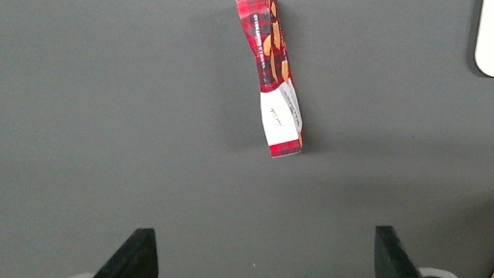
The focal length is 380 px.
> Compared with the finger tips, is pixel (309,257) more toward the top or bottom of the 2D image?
bottom
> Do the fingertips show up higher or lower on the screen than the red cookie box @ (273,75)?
lower
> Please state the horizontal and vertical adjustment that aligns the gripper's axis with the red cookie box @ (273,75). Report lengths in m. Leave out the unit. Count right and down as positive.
-0.008, -0.041
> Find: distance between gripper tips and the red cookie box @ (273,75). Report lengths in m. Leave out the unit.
0.335
